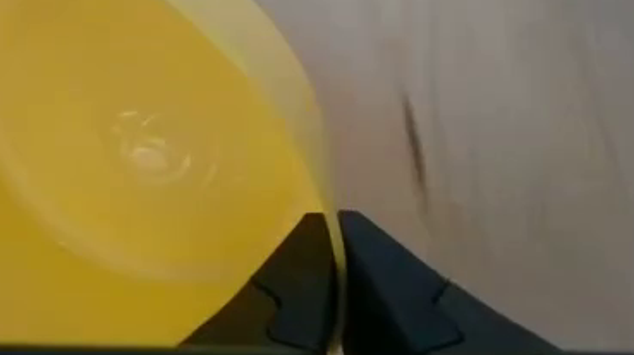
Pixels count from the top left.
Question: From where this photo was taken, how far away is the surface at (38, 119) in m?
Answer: 0.13 m

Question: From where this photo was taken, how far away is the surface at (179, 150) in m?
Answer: 0.13 m

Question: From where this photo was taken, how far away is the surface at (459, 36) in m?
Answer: 0.15 m

